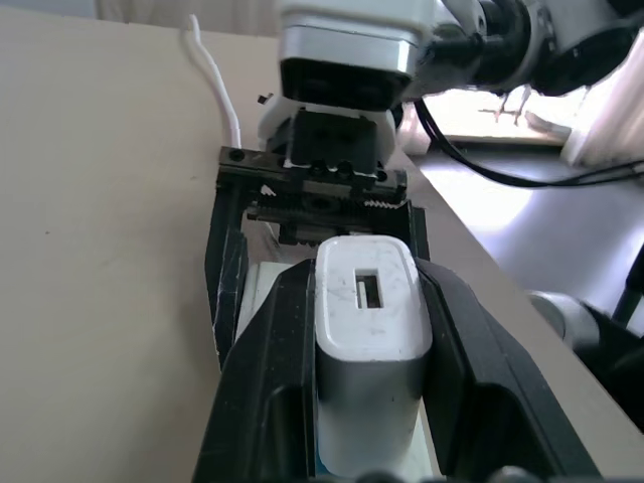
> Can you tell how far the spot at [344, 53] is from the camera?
0.108 m.
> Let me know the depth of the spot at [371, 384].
Somewhere near 0.073 m.
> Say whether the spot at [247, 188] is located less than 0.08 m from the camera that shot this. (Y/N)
N
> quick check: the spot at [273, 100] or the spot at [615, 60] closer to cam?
The spot at [273, 100], by the look of it.
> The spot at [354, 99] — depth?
Estimated at 0.134 m.
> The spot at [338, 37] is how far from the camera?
About 0.107 m from the camera.
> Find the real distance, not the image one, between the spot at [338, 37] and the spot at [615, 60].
About 0.249 m.
